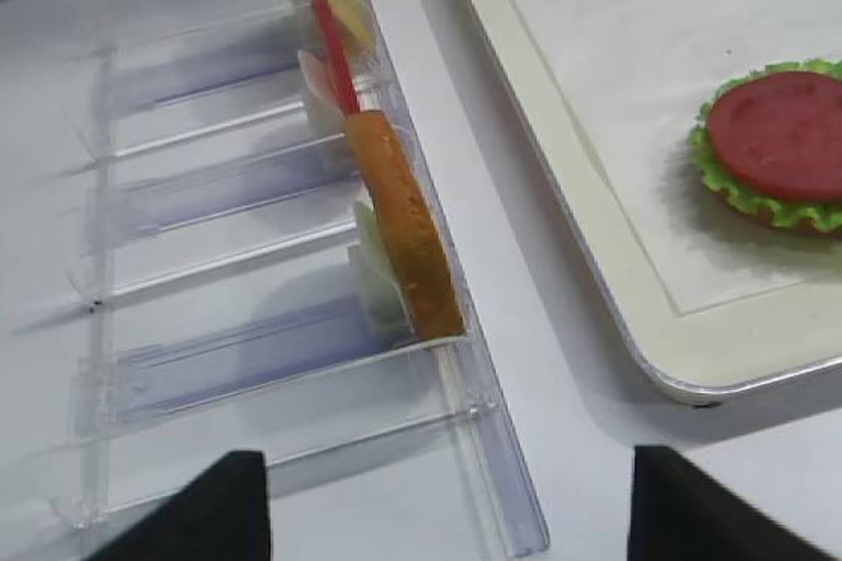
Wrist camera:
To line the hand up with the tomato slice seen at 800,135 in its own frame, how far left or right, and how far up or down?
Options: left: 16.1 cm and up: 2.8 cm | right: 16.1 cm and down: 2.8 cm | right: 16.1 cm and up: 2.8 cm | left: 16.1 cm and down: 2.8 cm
right: 16.1 cm and up: 2.8 cm

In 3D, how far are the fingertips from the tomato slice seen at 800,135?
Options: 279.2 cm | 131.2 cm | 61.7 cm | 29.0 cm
29.0 cm

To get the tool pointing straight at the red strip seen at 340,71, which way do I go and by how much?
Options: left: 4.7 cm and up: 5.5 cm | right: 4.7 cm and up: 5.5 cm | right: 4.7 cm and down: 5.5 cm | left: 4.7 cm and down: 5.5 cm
left: 4.7 cm and up: 5.5 cm

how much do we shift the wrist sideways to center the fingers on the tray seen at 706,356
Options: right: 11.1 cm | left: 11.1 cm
right: 11.1 cm

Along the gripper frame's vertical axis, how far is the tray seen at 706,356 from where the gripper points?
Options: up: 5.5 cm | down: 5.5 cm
down: 5.5 cm

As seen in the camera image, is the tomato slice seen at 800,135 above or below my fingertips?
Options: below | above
above

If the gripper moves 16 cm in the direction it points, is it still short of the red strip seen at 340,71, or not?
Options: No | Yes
Yes

